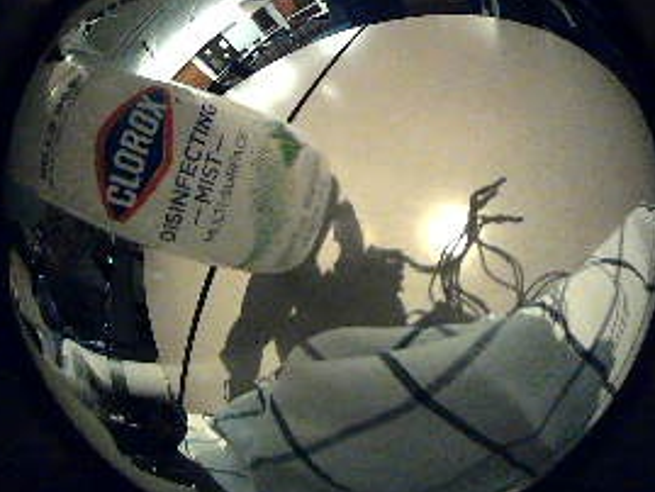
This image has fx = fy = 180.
### What distance separates the surface at (422, 342) from the surface at (259, 303) in centimeters? Tell me briefly.
Close to 12.9 centimeters.

### What distance separates the surface at (344, 210) from the surface at (244, 295) in centimeters? Tell me briefly.
Close to 12.1 centimeters.

### What distance separates the surface at (490, 286) from the surface at (361, 161) in centimeters? Tell me briefly.
Close to 12.8 centimeters.

### Estimate depth: the surface at (490, 286). Report lengths in centimeters. Tell me briefly.
Estimated at 7.6 centimeters.

### Along the viewing direction, how far away is the surface at (422, 342) in centimeters? Tell me briefly.
Close to 7.3 centimeters.

### what is distance of the surface at (244, 295) to the camera
Report lengths in centimeters. Tell me briefly.
Approximately 16.5 centimeters.

